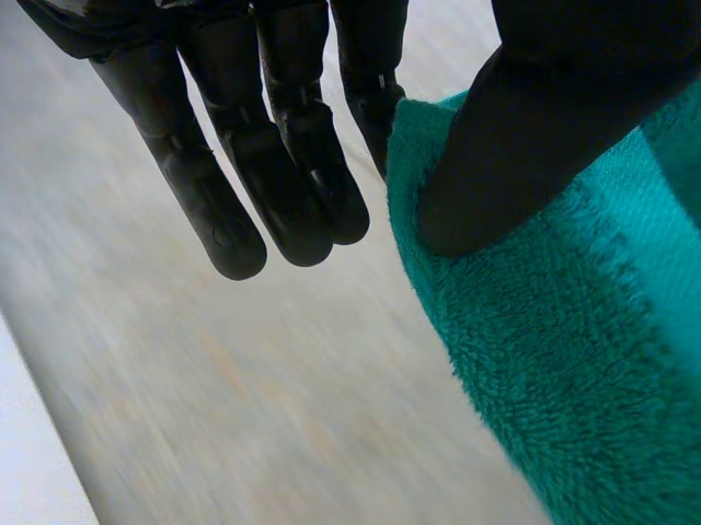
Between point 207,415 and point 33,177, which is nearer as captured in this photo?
point 207,415

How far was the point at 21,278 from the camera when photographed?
671 millimetres

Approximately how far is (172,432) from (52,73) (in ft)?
2.509

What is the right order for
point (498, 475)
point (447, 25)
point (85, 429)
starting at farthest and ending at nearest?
point (447, 25), point (85, 429), point (498, 475)

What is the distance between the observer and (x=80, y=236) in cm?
68.7

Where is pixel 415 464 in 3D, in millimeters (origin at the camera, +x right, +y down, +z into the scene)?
(75, 232, 500)

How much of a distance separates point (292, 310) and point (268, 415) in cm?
14.0

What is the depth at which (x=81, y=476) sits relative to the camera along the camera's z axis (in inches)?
21.43

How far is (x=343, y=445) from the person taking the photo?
1.697ft

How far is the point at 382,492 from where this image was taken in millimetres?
493

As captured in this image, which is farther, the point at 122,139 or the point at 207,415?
the point at 122,139

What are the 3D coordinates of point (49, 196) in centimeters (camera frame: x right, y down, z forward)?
(-51.6, -12.0, 72.9)

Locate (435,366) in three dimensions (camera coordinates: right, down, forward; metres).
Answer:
(0.105, 0.127, 0.540)

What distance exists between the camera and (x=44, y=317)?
638mm

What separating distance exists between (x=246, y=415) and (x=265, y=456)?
0.056 meters

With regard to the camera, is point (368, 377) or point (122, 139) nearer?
point (368, 377)

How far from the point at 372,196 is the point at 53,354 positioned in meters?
0.518

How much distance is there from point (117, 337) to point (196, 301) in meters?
0.123

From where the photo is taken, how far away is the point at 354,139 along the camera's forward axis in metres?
0.687

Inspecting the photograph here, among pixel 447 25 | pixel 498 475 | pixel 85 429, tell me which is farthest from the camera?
pixel 447 25

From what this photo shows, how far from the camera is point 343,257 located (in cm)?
61.3

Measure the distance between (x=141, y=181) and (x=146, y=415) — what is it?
381 mm

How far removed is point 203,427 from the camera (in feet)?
1.792
